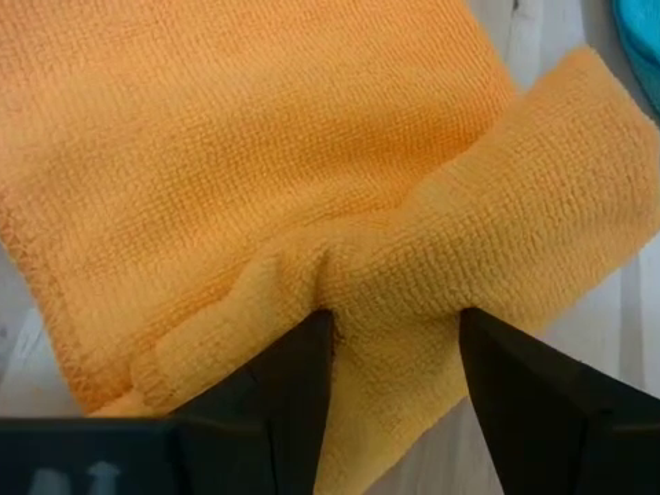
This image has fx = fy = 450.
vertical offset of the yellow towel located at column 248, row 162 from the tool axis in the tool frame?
up 3.7 cm
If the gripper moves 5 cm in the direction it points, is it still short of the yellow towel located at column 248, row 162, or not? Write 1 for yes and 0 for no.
0
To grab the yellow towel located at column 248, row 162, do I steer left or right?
left
